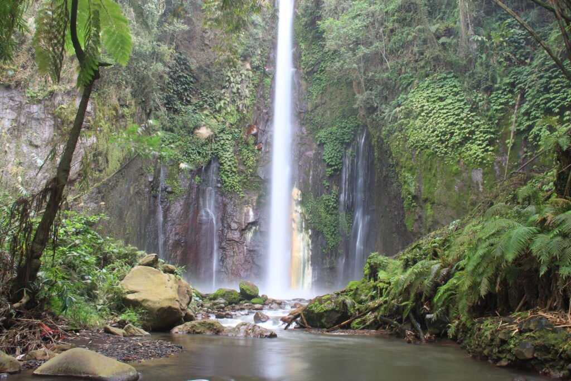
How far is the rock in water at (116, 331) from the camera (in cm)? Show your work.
Endpoints: (103, 327), (126, 334)
Physical size ≈ 37.9 cm
Size in the image = √((126 − 103)² + (334 − 327)²) = 24 px
Focal length ≈ 410 px
Distance from the camera = focal length × physical size / size in the image = 410 × 37.9 / 24 = 647.5 cm
